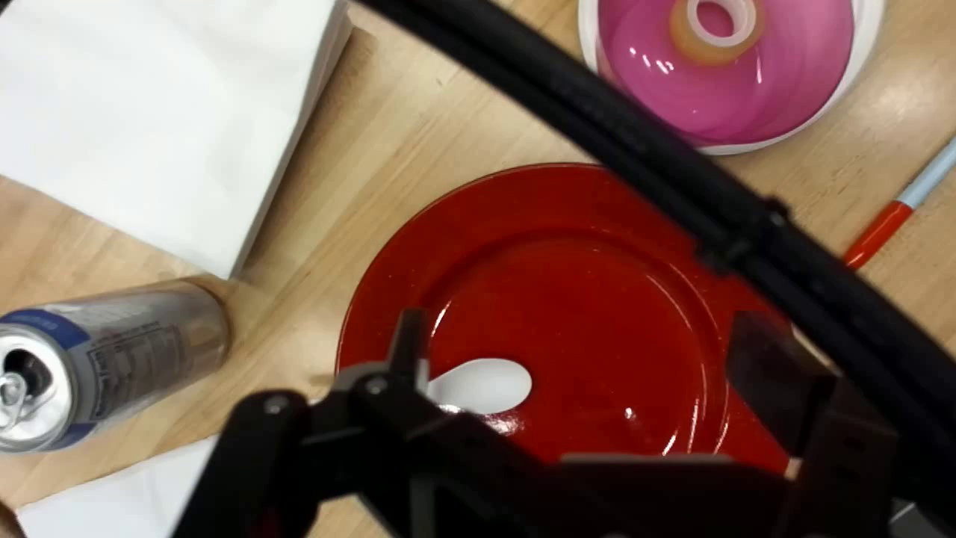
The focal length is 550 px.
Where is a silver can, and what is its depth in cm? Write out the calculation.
Pixel: (149, 351)
Opposite edges: (97, 296), (120, 418)
Size in the image = sqrt((120 - 97)^2 + (418 - 296)^2) = 124 px
True size: about 6.1 cm
Depth = focal length * true size / size in the image = 550 * 6.1 / 124 = 27.1 cm
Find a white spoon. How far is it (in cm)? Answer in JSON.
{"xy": [489, 385], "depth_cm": 32.6}
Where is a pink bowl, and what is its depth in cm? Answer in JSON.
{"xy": [657, 82], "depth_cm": 30.2}
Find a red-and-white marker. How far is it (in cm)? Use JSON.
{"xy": [885, 228], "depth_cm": 31.2}
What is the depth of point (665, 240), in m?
0.306
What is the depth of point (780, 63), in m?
0.298
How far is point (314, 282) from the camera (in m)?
0.344
